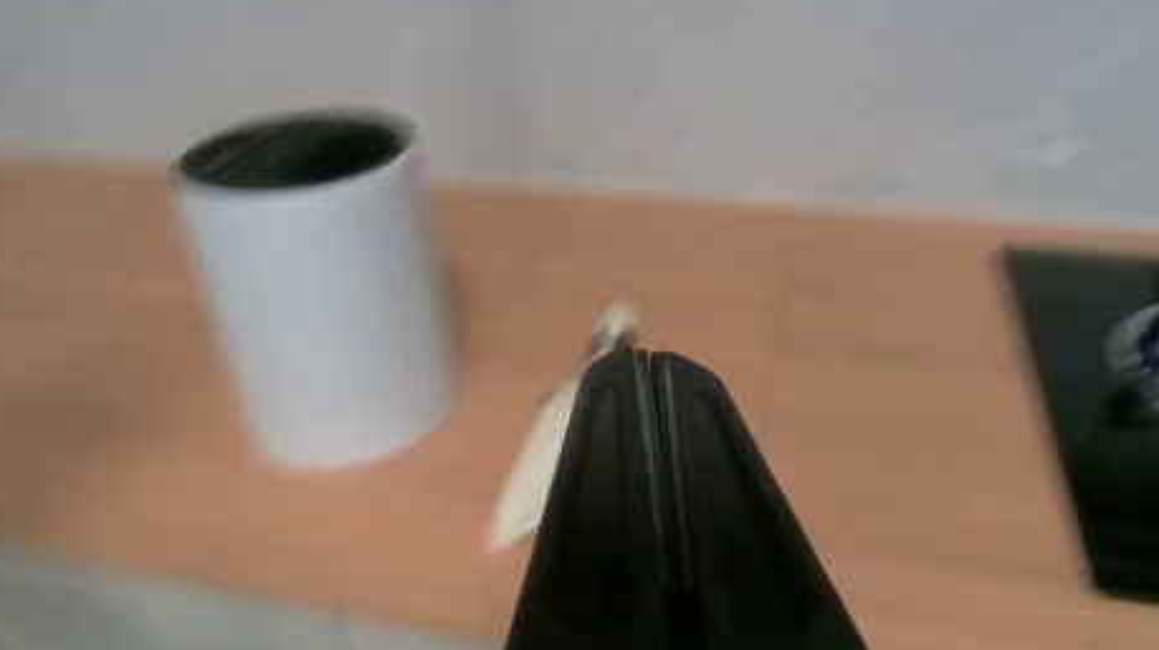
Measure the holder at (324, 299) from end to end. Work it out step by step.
True size ≈ 22.7 cm
Edges: (283, 114), (361, 462)
Apparent size = sqrt((361 - 283)^2 + (462 - 114)^2) = 357 px
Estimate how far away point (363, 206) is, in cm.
45.8
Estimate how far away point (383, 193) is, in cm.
46.8
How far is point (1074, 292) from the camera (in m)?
0.65
